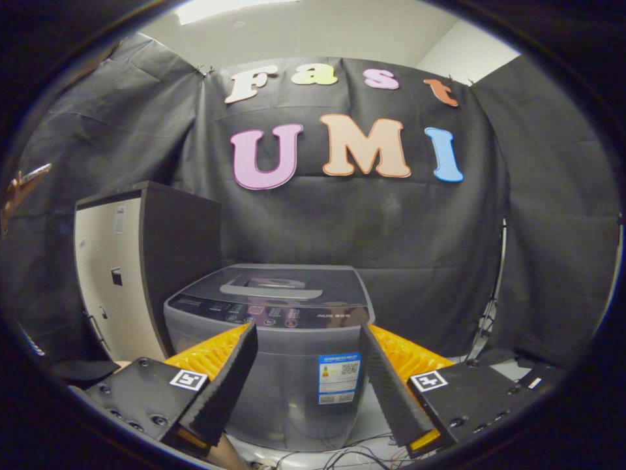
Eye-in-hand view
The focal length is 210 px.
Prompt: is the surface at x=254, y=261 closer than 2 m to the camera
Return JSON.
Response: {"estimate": true}

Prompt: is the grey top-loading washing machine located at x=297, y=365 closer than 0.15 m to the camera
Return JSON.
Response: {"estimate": false}

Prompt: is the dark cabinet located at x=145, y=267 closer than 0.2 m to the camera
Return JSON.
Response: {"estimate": false}

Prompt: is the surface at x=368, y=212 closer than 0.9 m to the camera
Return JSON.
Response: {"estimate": true}

